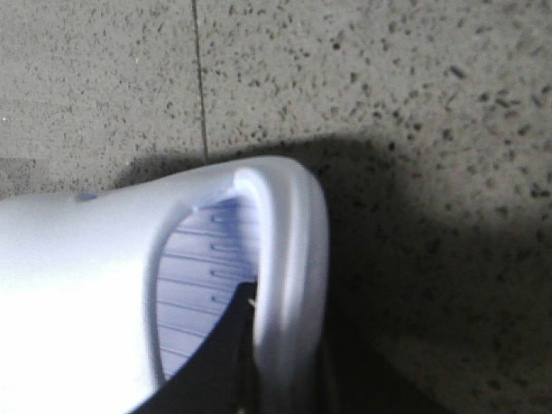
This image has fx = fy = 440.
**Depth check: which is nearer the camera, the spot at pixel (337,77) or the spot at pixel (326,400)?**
the spot at pixel (326,400)

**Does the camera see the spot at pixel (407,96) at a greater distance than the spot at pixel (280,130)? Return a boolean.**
false

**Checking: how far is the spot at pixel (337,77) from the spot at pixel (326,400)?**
roughly 0.082 metres

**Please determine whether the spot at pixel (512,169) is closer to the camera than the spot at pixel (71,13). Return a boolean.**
true

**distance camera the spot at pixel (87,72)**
roughly 0.209 metres

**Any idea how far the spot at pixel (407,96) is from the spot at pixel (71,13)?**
roughly 0.184 metres

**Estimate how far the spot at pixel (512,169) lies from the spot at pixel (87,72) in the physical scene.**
roughly 0.189 metres

